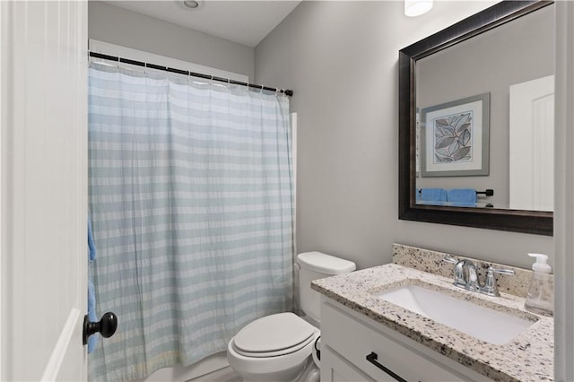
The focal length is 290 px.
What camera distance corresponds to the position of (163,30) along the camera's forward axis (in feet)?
7.55

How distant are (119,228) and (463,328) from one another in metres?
1.65

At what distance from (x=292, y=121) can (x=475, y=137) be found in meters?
1.28

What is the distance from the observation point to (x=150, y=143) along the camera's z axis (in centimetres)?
165

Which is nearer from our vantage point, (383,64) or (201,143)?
(383,64)

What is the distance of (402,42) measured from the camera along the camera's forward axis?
4.62 ft

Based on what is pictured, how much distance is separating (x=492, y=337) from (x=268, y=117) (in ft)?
5.64

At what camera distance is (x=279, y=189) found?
6.88 ft

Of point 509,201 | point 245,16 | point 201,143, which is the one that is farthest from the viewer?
point 245,16

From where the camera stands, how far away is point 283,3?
212 cm

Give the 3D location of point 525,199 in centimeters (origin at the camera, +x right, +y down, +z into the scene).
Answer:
(85, 3, 102)

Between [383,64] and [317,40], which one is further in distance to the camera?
[317,40]

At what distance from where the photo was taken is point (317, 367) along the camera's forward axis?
4.86 ft

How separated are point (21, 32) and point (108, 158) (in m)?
1.41

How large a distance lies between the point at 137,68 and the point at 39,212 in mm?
1906

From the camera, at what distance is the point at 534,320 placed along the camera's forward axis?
86cm

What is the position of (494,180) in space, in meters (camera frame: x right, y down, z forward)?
(0.80, -0.04, 1.10)

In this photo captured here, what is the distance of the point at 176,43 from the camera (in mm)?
2357

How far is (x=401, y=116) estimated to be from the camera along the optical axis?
4.59ft

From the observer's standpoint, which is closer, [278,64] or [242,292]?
[242,292]

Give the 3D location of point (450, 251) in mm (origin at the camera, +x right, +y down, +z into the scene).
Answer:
(703, 260, 1231)

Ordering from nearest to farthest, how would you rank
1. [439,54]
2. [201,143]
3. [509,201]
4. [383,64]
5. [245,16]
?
1. [509,201]
2. [439,54]
3. [383,64]
4. [201,143]
5. [245,16]

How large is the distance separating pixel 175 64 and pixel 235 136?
0.99 meters
